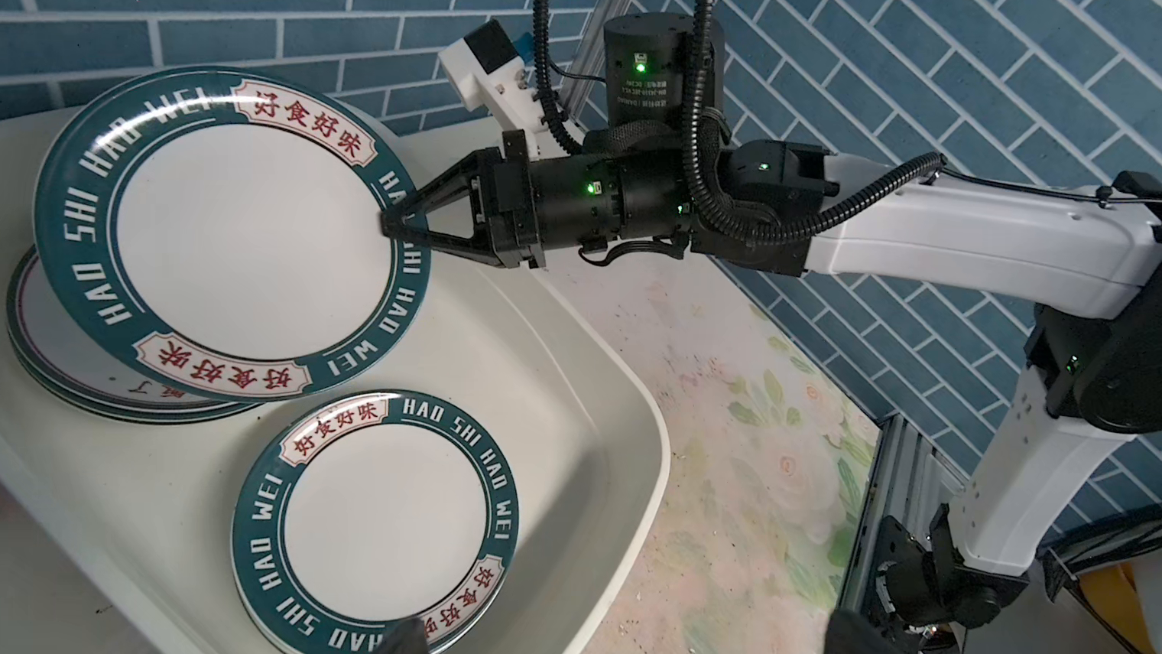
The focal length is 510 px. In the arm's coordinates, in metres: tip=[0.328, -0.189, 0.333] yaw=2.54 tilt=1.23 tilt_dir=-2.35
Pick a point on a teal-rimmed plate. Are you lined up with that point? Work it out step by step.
Teal-rimmed plate: pixel (244, 235)
Spot straight below the gripper: below the image
Error right in the image ≈ -0.157 m
Error up in the image ≈ 0.220 m
Image right, in the arm's axes = (cos(yaw), sin(yaw)) = (cos(2.54), sin(2.54)) = (-0.824, 0.566)
Image up, in the arm's axes = (-sin(yaw), cos(yaw)) = (-0.566, -0.824)
Move = error right × image right + error up × image up = -0.157 × (-0.824, 0.566) + 0.220 × (-0.566, -0.824) = (0.005, -0.270) m
Target = tip + move = (0.328, -0.189) + (0.005, -0.270) = (0.333, -0.459) m
Distance to move = √(0.005² + (-0.270)²) = 0.270 m
Lined up (within 0.02 m)? 0.270 ≥ 0.02, so no
